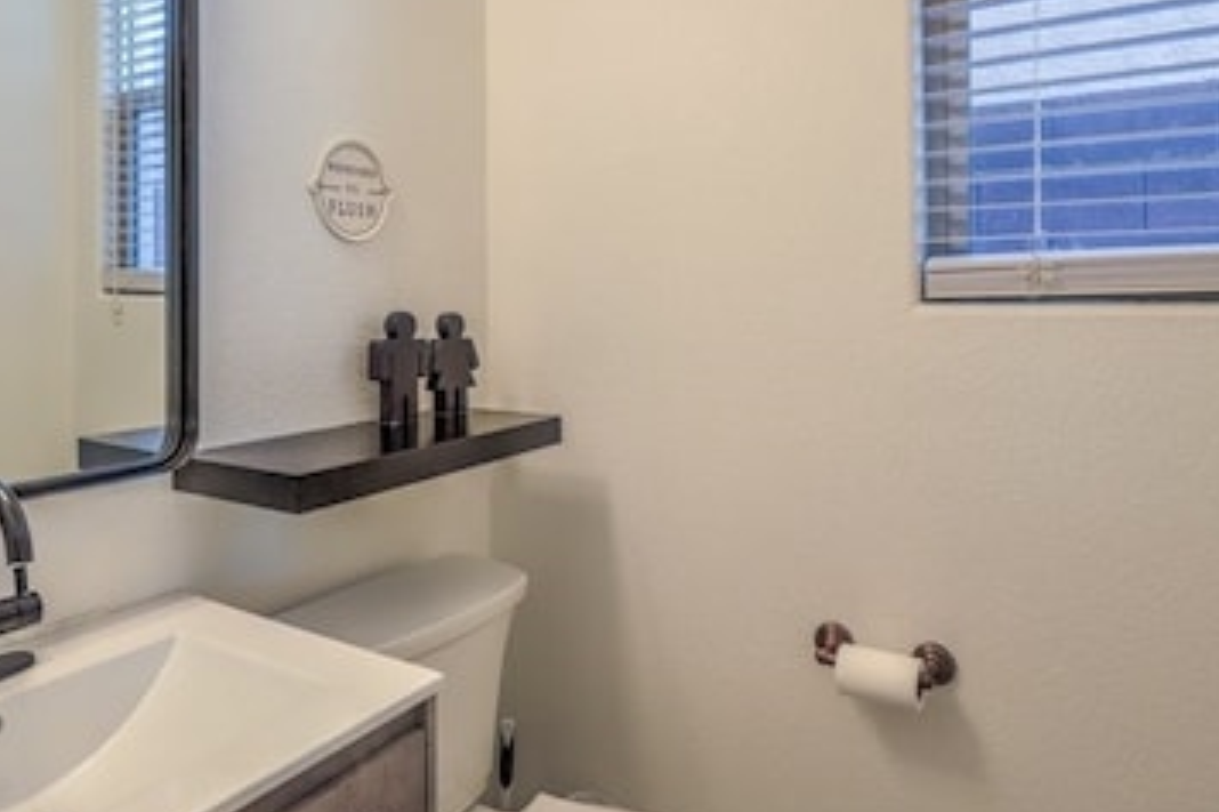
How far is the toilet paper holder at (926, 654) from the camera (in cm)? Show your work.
Opposite edges: (812, 643), (957, 673)
True size ≈ 22.0 cm
Size in pixels = √((957 − 812)² + (673 − 643)²) = 148 px
Focal length ≈ 890 px
Depth = focal length × true size / size in pixels = 890 × 22.0 / 148 = 132.3 cm
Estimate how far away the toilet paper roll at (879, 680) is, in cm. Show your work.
Opposite edges: (832, 675), (927, 692)
True size ≈ 14.0 cm
Size in pixels = √((927 − 832)² + (692 − 675)²) = 97 px
Depth = focal length × true size / size in pixels = 890 × 14.0 / 97 = 128.5 cm
